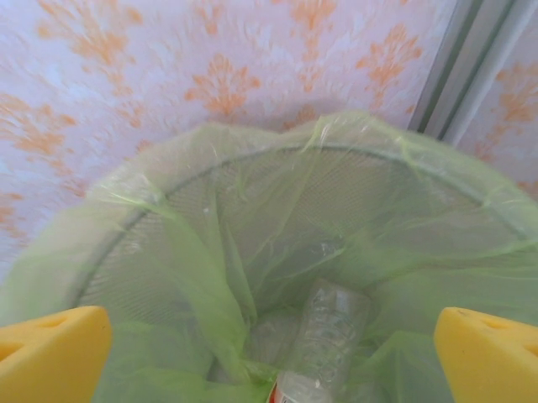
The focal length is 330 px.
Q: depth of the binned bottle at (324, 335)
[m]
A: 0.307 m
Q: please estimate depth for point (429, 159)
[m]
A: 0.207 m
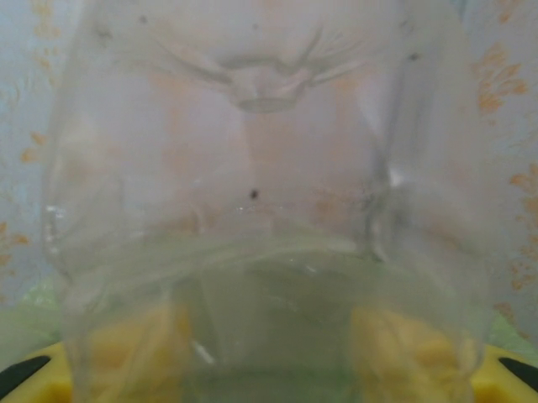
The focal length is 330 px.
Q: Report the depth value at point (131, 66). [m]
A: 0.240 m
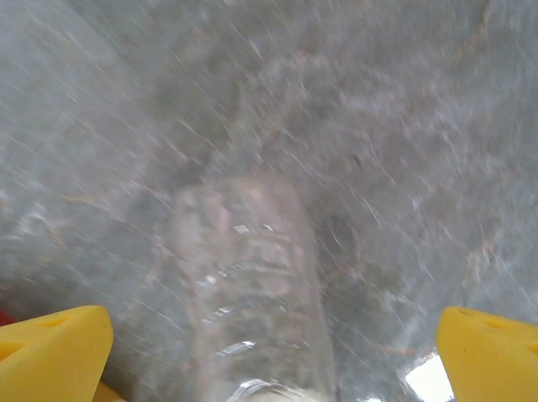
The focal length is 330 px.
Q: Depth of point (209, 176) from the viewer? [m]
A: 0.192 m
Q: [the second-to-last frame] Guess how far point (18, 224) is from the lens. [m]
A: 0.231 m
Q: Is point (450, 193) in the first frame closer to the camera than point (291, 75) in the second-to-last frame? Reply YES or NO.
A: YES
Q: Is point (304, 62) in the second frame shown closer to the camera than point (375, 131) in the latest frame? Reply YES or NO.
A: NO
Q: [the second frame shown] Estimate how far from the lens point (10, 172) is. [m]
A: 0.217 m
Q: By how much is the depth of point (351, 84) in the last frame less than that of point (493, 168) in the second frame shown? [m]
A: 0.067 m
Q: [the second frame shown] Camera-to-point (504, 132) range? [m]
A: 0.240 m
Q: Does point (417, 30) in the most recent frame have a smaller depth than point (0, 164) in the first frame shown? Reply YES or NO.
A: YES
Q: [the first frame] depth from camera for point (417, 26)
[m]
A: 0.260 m
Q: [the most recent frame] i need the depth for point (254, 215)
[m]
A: 0.185 m
